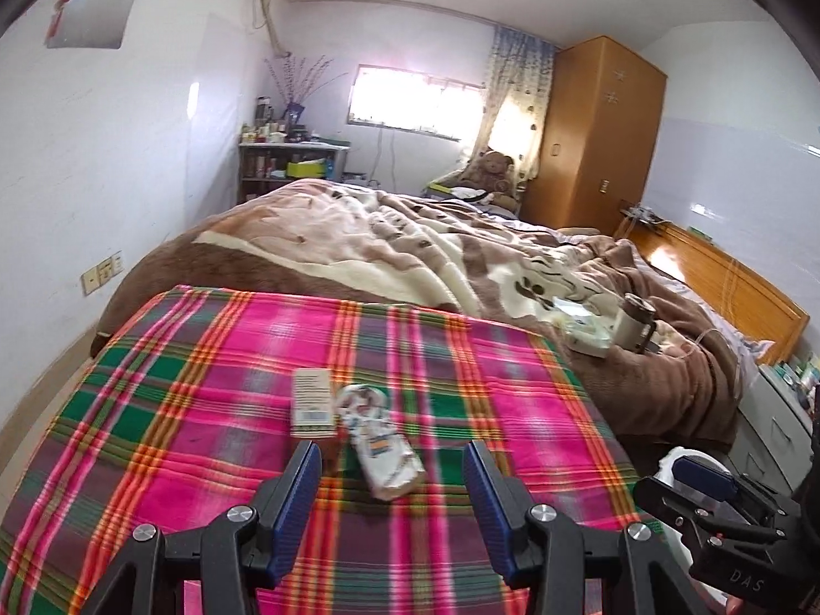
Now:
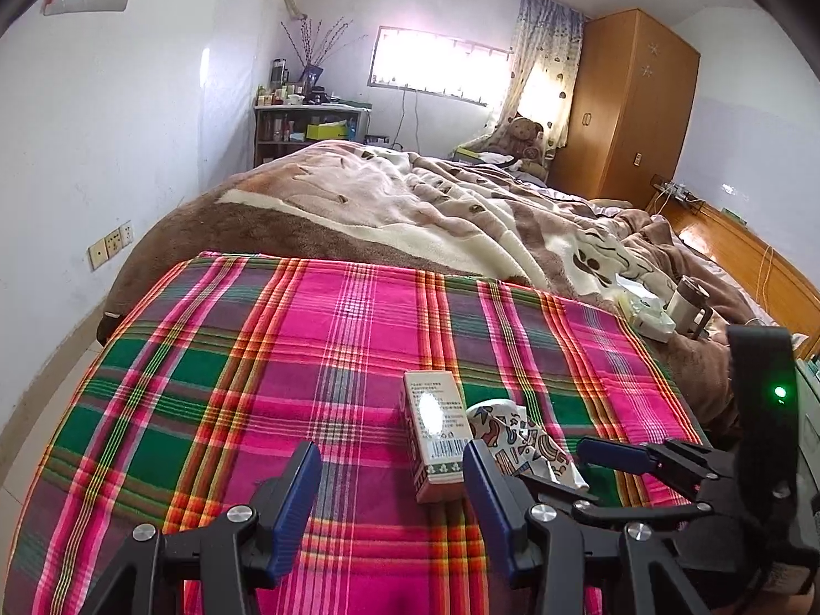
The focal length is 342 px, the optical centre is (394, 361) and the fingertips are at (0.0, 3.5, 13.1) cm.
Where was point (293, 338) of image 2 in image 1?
[232, 350]
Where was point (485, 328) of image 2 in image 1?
[385, 343]
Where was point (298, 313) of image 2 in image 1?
[239, 333]
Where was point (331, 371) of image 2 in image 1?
[255, 372]
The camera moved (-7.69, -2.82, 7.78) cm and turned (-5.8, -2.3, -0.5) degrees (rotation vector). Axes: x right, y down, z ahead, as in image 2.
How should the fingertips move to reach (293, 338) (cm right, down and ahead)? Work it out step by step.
In image 1: (232, 350)
Lens distortion: too large to triangulate
Depth ≈ 24.9 cm
Right of the camera ≈ -7.6 cm
Down from the camera ≈ -1.7 cm
Offset = (right, down, depth) − fingertips = (-7.6, -1.7, 24.9) − (0.0, 3.5, 13.1) = (-7.6, -5.2, 11.8) cm
Between the fingers? no
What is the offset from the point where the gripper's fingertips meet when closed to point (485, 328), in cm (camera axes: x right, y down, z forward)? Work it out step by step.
In image 1: (385, 343)
Lens distortion: small
Without the rotation = (385, 343) rotated by (5.8, 2.3, 0.5) degrees = (399, 308)
Parallax in x = 399 − 485 = -86 px
Pixels from centre = 399 − 394 = 5 px
Depth = (focal length × move right − pixels from centre × move ahead) ÷ parallax = (342 × (-7.69) − 5 × 7.78) ÷ (-86) = (-2629.98 − 38.9) ÷ (-86) = -2668.88 ÷ (-86) = 31.0 cm
Right of the camera ≈ 8.4 cm
Down from the camera ≈ -3.1 cm
Offset = (right, down, depth) − fingertips = (8.4, -3.1, 31.0) − (0.0, 3.5, 13.1) = (8.4, -6.6, 17.9) cm
Between the fingers? no
